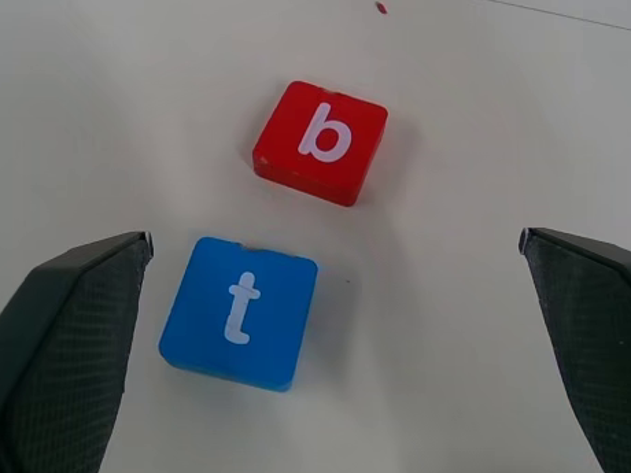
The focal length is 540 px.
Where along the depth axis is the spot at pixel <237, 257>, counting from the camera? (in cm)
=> 13.9 centimeters from the camera.
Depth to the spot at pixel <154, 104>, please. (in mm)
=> 184 millimeters.
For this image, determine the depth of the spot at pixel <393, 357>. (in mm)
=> I'd estimate 142 millimeters.
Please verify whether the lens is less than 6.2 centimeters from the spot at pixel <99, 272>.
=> no
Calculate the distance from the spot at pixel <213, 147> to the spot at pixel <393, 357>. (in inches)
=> Best guess: 3.4 inches.
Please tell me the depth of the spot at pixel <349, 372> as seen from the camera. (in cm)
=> Maybe 14.1 centimeters.
